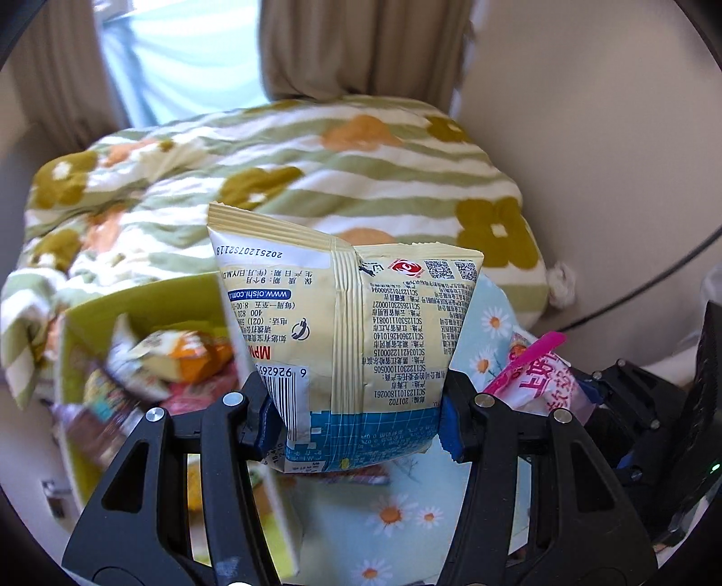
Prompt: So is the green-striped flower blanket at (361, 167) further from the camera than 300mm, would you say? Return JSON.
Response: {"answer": true}

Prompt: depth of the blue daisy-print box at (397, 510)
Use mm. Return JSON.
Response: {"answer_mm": 243}

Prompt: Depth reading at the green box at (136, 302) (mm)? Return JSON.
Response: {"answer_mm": 235}

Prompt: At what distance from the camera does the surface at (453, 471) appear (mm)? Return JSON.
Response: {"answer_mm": 289}

